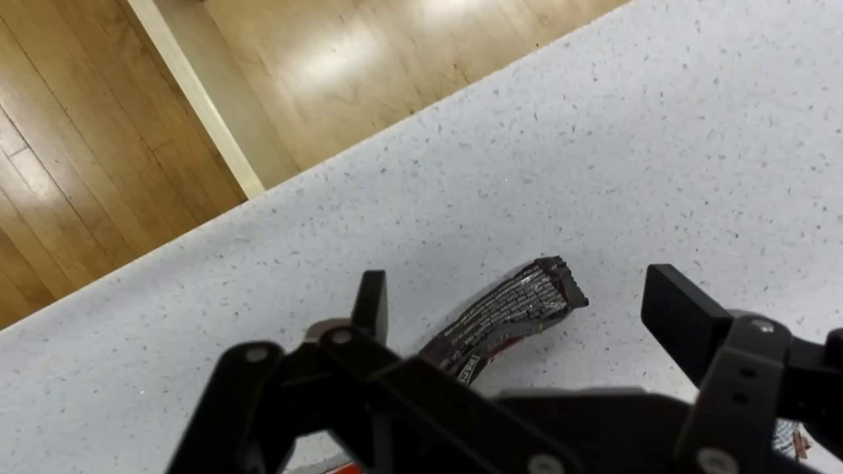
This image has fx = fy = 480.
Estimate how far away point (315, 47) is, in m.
0.369
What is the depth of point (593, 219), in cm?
24.8
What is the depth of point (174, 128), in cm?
106.5
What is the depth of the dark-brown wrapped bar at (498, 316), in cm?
25.3
